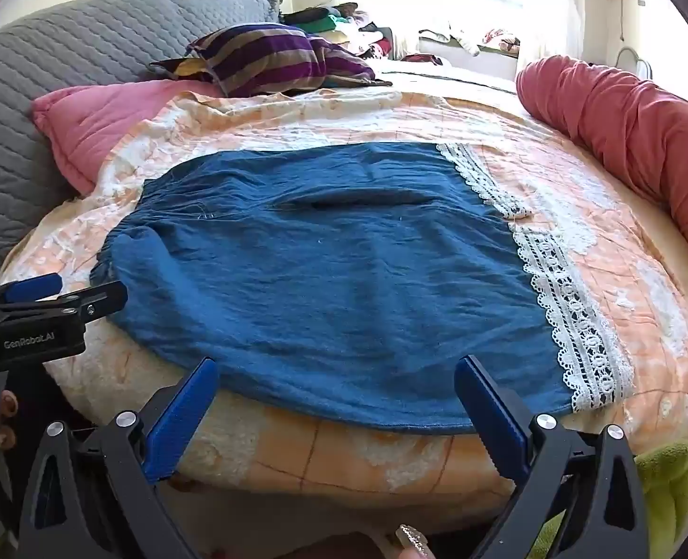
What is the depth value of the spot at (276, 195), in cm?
32.2cm
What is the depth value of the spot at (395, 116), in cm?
54.8cm
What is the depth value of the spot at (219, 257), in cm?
24.6cm
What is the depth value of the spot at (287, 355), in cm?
17.3cm
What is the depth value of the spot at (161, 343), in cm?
17.0cm
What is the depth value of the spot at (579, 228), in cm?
28.5cm
